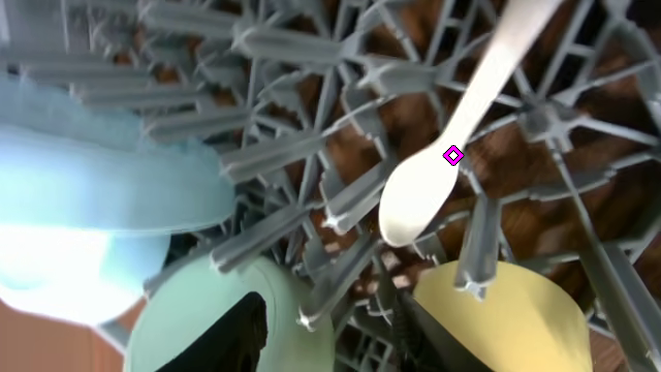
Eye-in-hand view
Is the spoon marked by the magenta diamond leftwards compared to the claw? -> no
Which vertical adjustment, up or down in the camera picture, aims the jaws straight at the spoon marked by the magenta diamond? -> up
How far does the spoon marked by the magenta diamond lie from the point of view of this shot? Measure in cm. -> ~15.2 cm
